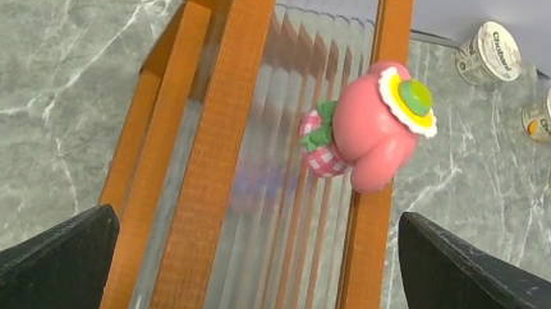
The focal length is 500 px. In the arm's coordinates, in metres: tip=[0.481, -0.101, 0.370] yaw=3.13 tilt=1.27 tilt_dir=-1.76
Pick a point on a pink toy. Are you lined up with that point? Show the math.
Pink toy: pixel (372, 133)
Going straight down, the gripper lands at: (188, 247)
Gap right in the image ≈ 0.060 m
Gap up in the image ≈ 0.046 m
Image right, in the arm's axes = (cos(yaw), sin(yaw)) = (cos(3.13), sin(3.13)) = (-1.000, 0.012)
Image up, in the arm's axes = (-sin(yaw), cos(yaw)) = (-0.012, -1.000)
Move = gap right × image right + gap up × image up = 0.060 × (-1.000, 0.012) + 0.046 × (-0.012, -1.000) = (-0.061, -0.045) m
Goal = tip + move = (0.481, -0.101) + (-0.061, -0.045) = (0.420, -0.146) m
Distance to move = √((-0.061)² + (-0.045)²) = 0.076 m
Lined up (within 0.02 m)? 0.076 ≥ 0.02, so no
